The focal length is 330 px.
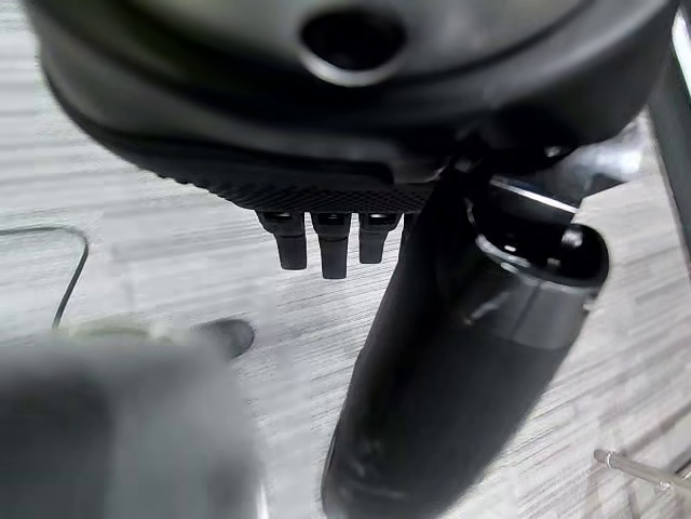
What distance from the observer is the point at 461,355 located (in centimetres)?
6.6

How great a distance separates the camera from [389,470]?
3.39 inches

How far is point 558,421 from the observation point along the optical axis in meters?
0.81

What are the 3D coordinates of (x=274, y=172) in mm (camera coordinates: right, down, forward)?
(-17, -20, 66)

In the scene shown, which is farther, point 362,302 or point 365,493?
point 362,302

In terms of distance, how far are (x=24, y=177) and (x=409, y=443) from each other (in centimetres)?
65.0

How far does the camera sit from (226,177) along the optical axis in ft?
0.23

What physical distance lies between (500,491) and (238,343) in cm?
64.3

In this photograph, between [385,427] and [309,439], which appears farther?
[309,439]

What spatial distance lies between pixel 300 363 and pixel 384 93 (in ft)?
1.87

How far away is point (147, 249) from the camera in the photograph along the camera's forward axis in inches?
20.03

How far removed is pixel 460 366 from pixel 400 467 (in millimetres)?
36

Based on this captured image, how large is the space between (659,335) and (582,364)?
0.41 m

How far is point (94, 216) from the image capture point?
0.49 meters

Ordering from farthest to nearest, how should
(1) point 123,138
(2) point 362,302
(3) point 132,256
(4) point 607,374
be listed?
(4) point 607,374 > (2) point 362,302 > (3) point 132,256 > (1) point 123,138

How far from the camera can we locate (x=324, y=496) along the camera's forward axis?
0.352ft

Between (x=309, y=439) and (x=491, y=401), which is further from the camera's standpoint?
(x=309, y=439)

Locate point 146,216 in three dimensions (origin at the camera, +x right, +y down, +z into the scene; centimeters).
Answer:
(-33.5, -8.6, 51.3)

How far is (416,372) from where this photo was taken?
0.07 metres

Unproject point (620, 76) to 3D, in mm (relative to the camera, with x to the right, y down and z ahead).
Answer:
(37, -28, 46)

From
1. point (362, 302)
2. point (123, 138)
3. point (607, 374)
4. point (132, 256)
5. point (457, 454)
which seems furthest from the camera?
point (607, 374)

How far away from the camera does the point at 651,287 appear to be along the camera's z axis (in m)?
1.06

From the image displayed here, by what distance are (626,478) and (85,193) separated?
1407 millimetres
